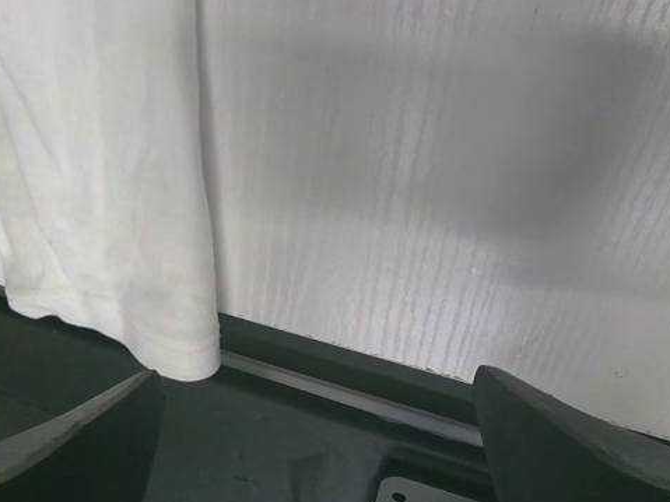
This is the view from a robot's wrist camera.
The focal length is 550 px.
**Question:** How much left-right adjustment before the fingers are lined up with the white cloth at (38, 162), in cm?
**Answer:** 10.3 centimeters left

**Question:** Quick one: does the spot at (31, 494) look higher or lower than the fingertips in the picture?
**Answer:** lower

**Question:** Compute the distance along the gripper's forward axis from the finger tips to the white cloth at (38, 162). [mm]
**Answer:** approximately 89 millimeters

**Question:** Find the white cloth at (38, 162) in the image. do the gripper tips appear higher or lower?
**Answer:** lower

